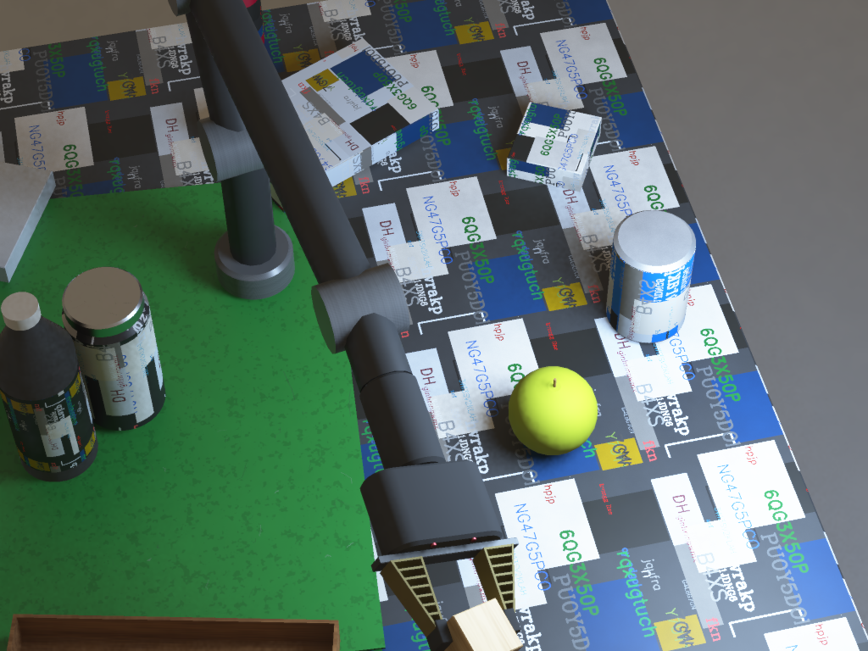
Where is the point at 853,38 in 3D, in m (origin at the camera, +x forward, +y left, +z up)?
(3.213, -0.687, 0.470)

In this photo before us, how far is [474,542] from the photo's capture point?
1448mm

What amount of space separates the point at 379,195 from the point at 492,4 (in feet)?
0.979

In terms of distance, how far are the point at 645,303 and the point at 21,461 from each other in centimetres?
57.3

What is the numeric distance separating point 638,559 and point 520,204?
16.38 inches

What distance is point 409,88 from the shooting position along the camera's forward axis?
6.514 feet

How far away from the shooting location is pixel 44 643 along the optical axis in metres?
1.621

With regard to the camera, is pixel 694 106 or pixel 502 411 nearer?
pixel 502 411

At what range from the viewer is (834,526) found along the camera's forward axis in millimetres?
2630

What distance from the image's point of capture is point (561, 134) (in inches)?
76.67

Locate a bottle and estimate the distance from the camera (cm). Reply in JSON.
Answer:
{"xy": [44, 393], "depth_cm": 162.5}

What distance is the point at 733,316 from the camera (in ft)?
6.029

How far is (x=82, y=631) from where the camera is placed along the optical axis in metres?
1.618

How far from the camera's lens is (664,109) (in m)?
3.115

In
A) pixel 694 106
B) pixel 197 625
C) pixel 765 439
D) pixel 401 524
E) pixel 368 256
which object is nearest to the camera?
pixel 401 524

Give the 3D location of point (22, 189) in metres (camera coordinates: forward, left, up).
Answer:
(1.909, 0.400, 0.132)

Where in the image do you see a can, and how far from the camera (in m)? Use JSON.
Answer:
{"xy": [650, 275], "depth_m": 1.738}

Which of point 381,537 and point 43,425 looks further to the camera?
point 43,425

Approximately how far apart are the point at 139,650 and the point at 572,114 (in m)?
0.704
